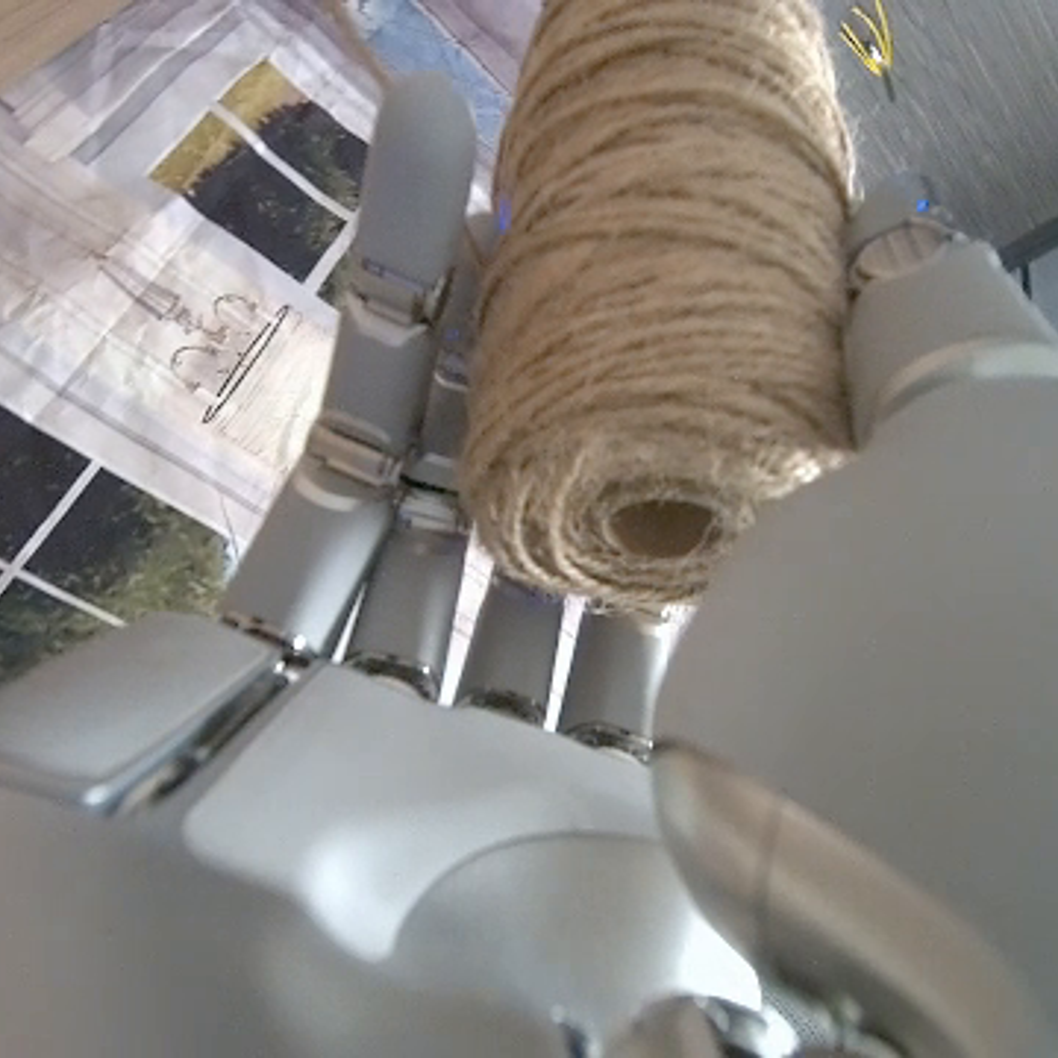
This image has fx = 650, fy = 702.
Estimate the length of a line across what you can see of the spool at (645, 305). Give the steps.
True size ≈ 5.1 cm
Edges: (482, 304), (846, 308)
Size in pixels = sqrt((846 - 482)^2 + (308 - 304)^2) = 364 px
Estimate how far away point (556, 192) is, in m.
0.091
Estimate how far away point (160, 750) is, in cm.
6.1
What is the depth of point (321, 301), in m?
0.516
